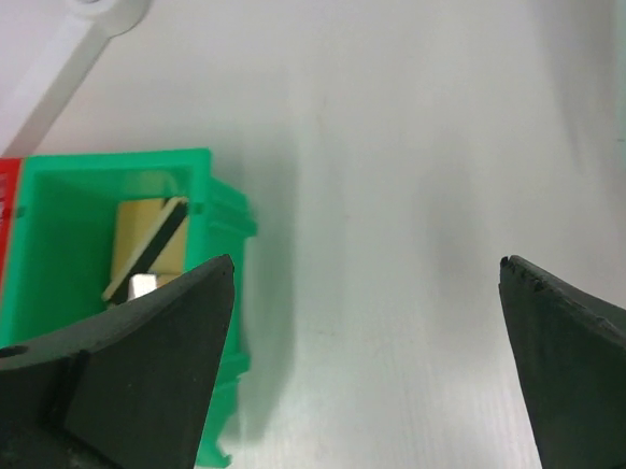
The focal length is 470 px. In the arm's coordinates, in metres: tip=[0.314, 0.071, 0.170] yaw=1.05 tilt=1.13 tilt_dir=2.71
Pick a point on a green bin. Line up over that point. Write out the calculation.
Green bin: pixel (72, 189)
Spot straight below the gripper: (410, 293)
Offset right in the image ≈ -0.211 m
Offset up in the image ≈ 0.065 m
Image right, in the arm's axes = (cos(yaw), sin(yaw)) = (cos(1.05), sin(1.05)) = (0.498, 0.867)
Image up, in the arm's axes = (-sin(yaw), cos(yaw)) = (-0.867, 0.498)
Move = offset right · image right + offset up · image up = -0.211 · (0.498, 0.867) + 0.065 · (-0.867, 0.498) = (-0.161, -0.151) m
Target = tip + move = (0.314, 0.071) + (-0.161, -0.151) = (0.153, -0.080) m
Distance to move = √((-0.161)² + (-0.151)²) = 0.221 m
Lined up before moving (within 0.02 m)? 0.221 ≥ 0.02, so no
